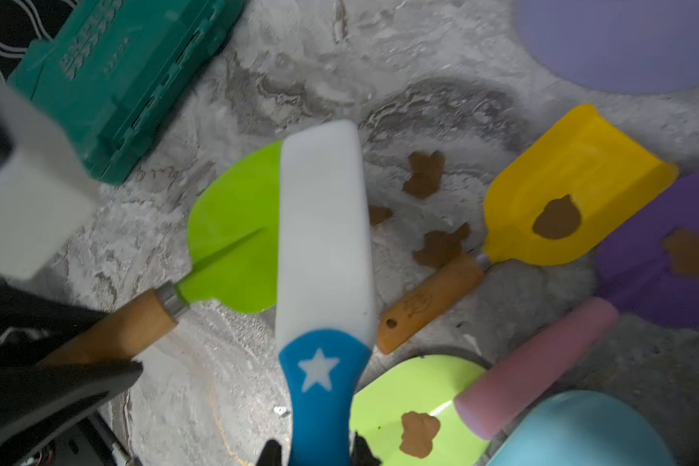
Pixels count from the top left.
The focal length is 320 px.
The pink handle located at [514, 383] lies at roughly 0.176 metres from the camera.
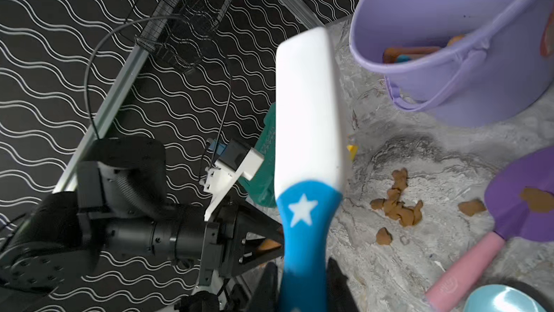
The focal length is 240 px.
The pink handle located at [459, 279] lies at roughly 0.256 metres from the camera.
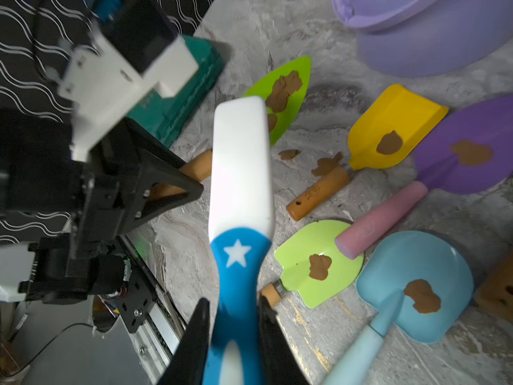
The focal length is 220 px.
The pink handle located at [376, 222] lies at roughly 0.215 metres from the camera.
